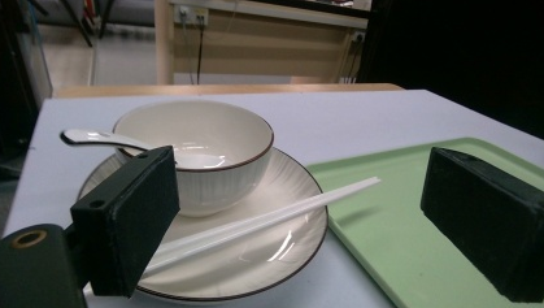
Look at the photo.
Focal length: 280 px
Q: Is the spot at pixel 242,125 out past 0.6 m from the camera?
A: nope
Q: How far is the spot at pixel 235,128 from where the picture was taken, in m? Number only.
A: 0.257
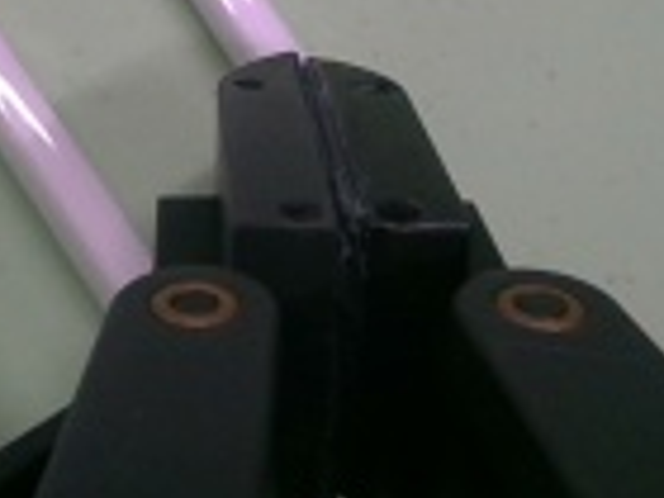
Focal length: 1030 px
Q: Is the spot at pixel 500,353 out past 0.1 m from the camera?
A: nope
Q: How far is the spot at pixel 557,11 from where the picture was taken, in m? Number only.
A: 0.135
